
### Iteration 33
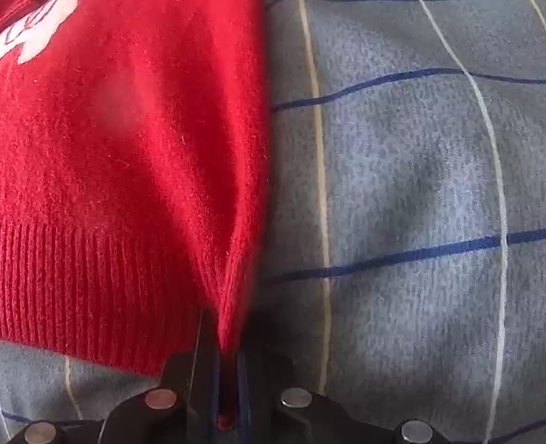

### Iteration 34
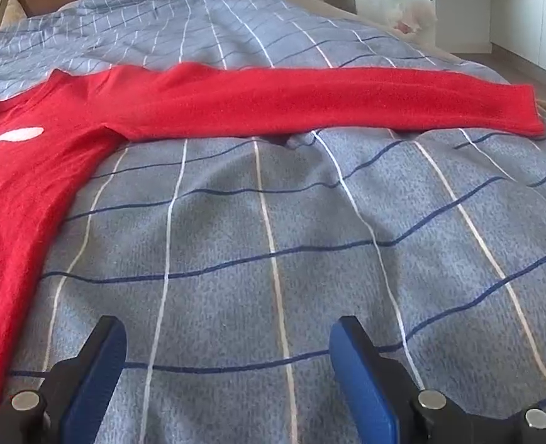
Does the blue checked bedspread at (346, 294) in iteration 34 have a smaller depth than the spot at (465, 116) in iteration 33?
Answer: no
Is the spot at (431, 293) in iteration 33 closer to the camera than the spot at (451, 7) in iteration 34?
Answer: yes
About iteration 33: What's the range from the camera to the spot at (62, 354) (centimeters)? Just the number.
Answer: 10.9
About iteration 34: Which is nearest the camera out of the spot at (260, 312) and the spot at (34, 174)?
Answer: spot at (260, 312)
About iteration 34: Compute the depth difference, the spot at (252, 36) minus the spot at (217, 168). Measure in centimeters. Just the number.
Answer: 21.9
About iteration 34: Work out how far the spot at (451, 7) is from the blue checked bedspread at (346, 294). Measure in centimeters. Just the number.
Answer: 233.5
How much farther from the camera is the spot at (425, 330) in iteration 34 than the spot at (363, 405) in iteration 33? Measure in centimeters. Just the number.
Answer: 4.4
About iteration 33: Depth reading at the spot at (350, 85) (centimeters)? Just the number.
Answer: 11.2
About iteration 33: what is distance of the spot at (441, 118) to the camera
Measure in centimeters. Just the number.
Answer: 9.9
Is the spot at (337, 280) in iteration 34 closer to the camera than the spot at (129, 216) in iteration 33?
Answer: no
